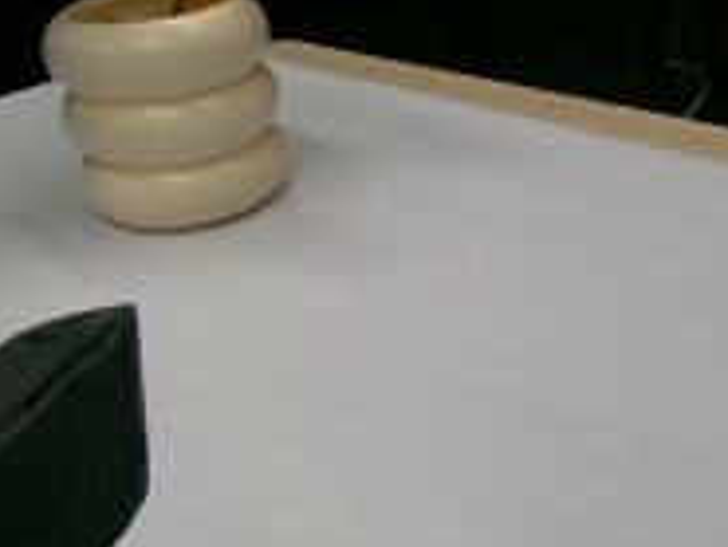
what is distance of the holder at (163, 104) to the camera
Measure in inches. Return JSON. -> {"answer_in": 15.3}
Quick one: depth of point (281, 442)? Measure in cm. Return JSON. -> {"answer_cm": 28.3}
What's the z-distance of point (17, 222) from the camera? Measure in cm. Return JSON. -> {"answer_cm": 45.2}
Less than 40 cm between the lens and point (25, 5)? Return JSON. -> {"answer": false}
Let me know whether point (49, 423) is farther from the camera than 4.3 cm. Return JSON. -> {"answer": true}
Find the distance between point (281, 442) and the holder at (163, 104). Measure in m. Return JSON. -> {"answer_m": 0.179}
